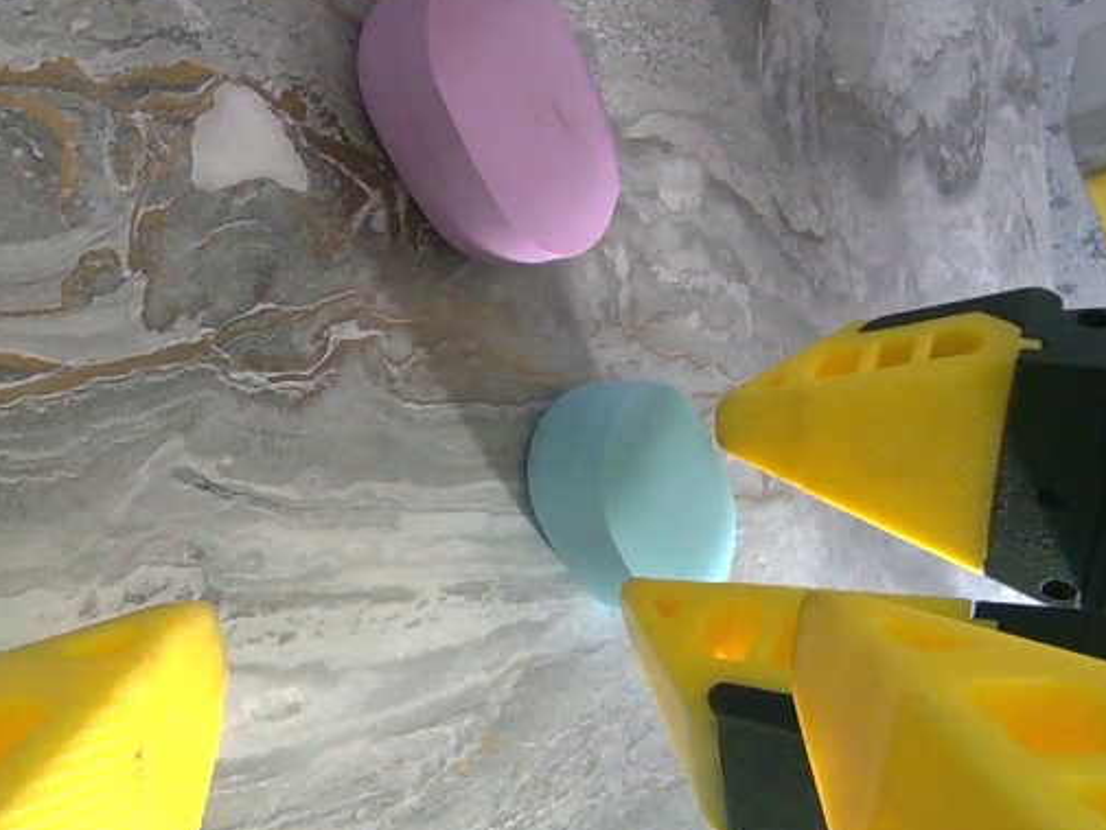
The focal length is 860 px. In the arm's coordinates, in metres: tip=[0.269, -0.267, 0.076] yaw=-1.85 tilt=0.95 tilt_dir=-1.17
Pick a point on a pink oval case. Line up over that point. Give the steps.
Pink oval case: at (485, 106)
Going straight down, the gripper lands at: (217, 568)
Offset right in the image ≈ 0.032 m
Offset up in the image ≈ 0.076 m
Image right, in the arm's axes = (cos(yaw), sin(yaw)) = (cos(-1.85), sin(-1.85)) = (-0.276, -0.961)
Image up, in the arm's axes = (-sin(yaw), cos(yaw)) = (0.961, -0.276)
Move = offset right · image right + offset up · image up = 0.032 · (-0.276, -0.961) + 0.076 · (0.961, -0.276) = (0.064, -0.052) m
Goal = tip + move = (0.269, -0.267) + (0.064, -0.052) = (0.333, -0.319) m
Length of the move = √(0.064² + (-0.052)²) = 0.082 m
Lined up to begin with (within 0.02 m)? 0.082 ≥ 0.02, so no
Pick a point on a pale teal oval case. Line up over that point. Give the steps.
Pale teal oval case: at (625, 467)
Going straight down, the gripper lands at: (217, 568)
Offset right in the image ≈ 0.078 m
Offset up in the image ≈ 0.012 m
Image right, in the arm's axes = (cos(yaw), sin(yaw)) = (cos(-1.85), sin(-1.85)) = (-0.276, -0.961)
Image up, in the arm's axes = (-sin(yaw), cos(yaw)) = (0.961, -0.276)
Move = offset right · image right + offset up · image up = 0.078 · (-0.276, -0.961) + 0.012 · (0.961, -0.276) = (-0.010, -0.078) m
Goal = tip + move = (0.269, -0.267) + (-0.010, -0.078) = (0.259, -0.345) m
Length of the move = √((-0.010)² + (-0.078)²) = 0.079 m
Lined up to begin with (within 0.02 m)? 0.079 ≥ 0.02, so no
